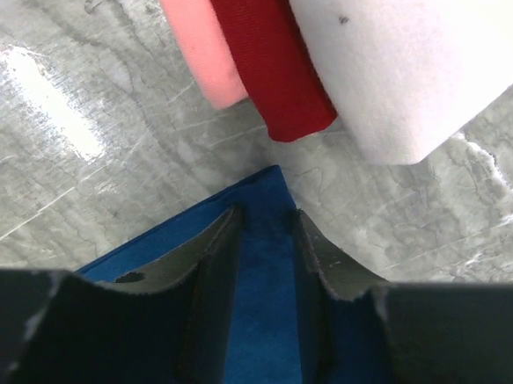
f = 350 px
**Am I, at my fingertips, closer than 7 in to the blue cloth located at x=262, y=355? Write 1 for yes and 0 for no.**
1

